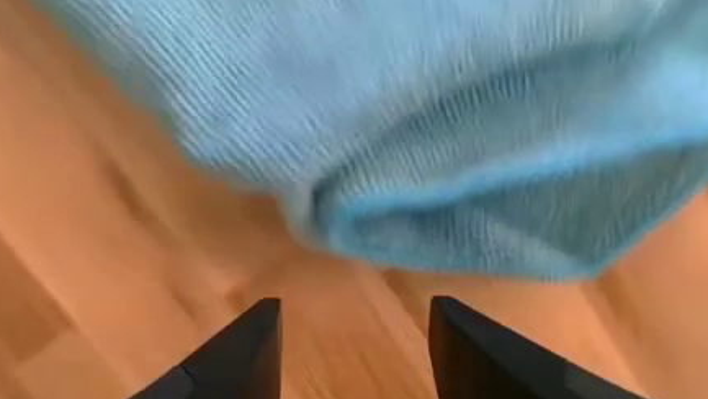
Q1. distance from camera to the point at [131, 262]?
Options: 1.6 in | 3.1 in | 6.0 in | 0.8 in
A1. 6.0 in

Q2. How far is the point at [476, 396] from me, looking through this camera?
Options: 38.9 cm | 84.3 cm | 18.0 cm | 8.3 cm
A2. 8.3 cm

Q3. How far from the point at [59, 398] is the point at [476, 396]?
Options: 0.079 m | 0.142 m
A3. 0.142 m

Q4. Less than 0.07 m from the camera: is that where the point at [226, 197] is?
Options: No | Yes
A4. No

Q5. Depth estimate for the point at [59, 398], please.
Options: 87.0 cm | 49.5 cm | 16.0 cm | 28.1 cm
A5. 16.0 cm

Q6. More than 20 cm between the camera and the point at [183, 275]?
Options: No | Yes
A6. No

